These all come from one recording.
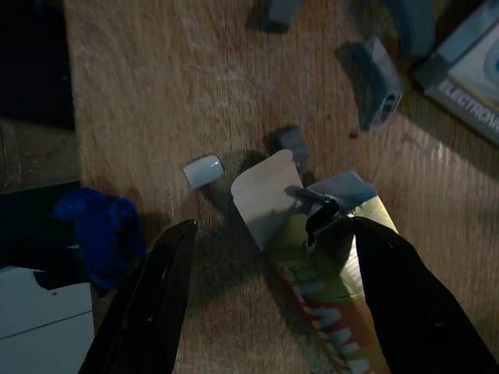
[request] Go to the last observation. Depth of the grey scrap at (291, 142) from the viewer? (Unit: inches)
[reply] 4.9
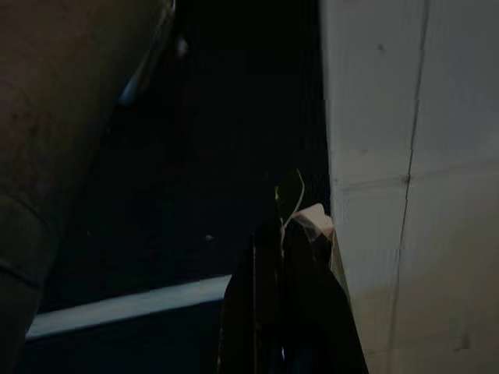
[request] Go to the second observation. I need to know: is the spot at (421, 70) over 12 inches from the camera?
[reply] Yes
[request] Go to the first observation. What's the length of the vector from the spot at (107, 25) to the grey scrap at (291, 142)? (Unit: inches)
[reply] 3.4
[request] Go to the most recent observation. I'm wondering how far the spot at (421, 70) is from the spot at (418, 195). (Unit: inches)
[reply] 11.1
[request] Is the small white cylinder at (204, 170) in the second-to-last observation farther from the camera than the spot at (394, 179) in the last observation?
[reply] No
